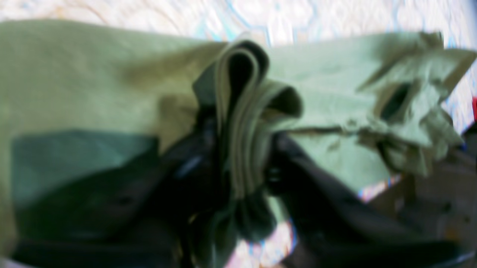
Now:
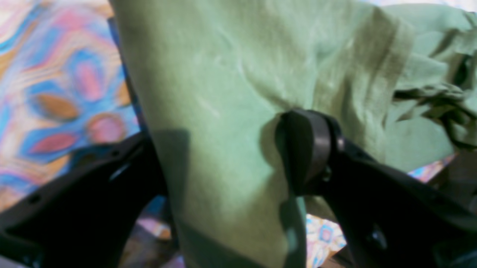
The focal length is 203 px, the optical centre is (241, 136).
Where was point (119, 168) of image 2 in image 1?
on the gripper
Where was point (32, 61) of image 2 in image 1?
out of view
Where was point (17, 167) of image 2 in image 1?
out of view
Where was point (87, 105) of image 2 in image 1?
out of view
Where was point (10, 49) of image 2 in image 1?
out of view
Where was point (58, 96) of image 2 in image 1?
out of view
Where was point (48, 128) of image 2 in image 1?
out of view
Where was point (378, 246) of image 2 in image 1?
on the gripper
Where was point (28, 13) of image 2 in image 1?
out of view
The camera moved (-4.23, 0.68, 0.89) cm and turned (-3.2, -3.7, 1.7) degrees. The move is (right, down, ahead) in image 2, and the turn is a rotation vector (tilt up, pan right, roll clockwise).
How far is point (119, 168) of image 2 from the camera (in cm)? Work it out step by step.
Match in image 1: it moves with the camera, so can't triangulate
Estimated depth: about 6.8 cm
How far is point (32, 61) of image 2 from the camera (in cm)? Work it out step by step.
Match in image 1: out of view, so can't triangulate
Estimated depth: about 7.9 cm
